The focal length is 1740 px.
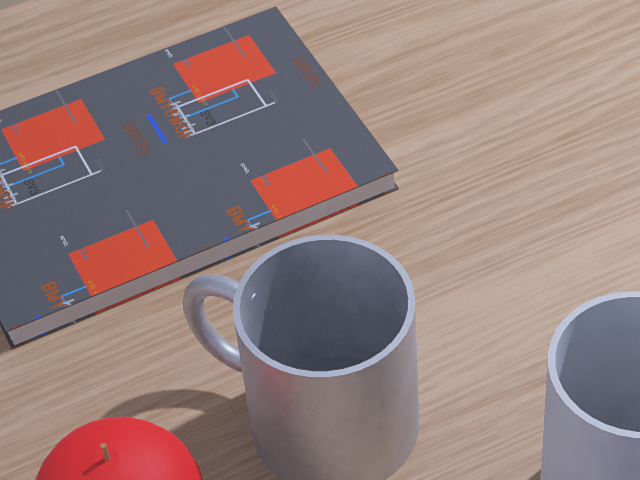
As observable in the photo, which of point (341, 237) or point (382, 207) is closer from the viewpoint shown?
point (341, 237)

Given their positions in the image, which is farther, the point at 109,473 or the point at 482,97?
the point at 482,97

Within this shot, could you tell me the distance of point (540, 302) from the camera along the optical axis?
0.867 metres

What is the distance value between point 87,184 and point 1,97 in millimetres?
105

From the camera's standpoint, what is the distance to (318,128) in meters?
0.935

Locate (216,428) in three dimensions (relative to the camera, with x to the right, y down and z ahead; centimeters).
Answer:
(-4.9, 9.0, 82.9)

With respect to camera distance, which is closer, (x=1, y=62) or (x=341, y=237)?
(x=341, y=237)

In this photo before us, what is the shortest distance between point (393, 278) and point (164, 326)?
5.84 inches

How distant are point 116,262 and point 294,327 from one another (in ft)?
0.369

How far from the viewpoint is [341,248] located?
0.785 meters

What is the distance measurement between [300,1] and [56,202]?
210mm

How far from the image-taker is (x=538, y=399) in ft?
2.717

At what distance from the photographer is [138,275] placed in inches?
34.44

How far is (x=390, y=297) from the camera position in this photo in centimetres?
79.1

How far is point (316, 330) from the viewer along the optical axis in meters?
0.831

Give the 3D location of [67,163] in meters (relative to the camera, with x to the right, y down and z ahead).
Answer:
(-0.135, -0.041, 0.930)

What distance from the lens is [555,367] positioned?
0.710 metres
